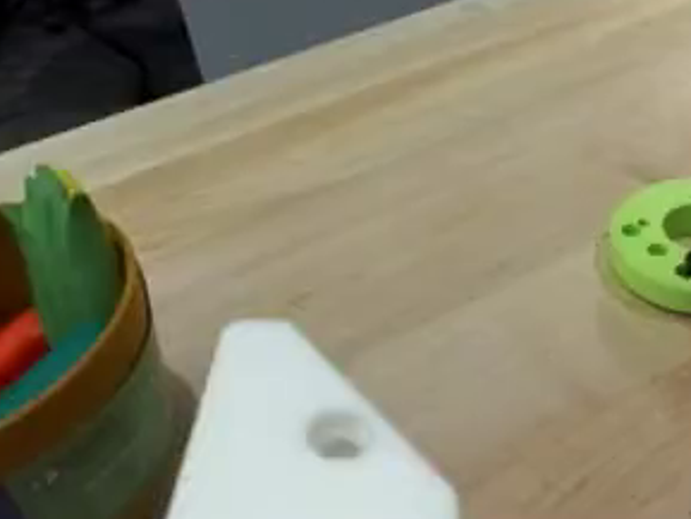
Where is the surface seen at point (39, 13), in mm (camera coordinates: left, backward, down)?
(1048, -3136, -855)

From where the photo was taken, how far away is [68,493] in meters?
0.310

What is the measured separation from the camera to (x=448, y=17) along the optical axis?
68.2cm

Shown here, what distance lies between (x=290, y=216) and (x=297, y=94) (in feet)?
0.474

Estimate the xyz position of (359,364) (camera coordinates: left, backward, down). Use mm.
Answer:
(-7, -408, 49)

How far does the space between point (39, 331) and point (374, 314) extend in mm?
151

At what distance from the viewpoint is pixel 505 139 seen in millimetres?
535

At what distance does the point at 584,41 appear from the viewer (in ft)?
2.024

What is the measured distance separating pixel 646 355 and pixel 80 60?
2749mm

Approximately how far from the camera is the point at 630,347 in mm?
386

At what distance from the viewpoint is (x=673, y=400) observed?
14.14 inches

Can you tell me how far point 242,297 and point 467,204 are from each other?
0.135 metres

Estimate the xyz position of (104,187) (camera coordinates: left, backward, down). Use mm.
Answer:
(149, -566, -45)

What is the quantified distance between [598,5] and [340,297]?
363 mm

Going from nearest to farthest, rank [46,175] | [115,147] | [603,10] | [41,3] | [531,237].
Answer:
[46,175]
[531,237]
[115,147]
[603,10]
[41,3]

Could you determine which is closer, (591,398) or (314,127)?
(591,398)

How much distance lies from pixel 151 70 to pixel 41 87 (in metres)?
0.341

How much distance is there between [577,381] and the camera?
377 mm

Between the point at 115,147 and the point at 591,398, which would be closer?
the point at 591,398

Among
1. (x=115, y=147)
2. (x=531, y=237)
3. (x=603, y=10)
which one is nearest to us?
(x=531, y=237)

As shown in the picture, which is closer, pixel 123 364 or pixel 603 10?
pixel 123 364

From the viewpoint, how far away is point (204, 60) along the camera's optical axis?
161.4 cm

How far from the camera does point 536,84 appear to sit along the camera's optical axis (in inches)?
22.91
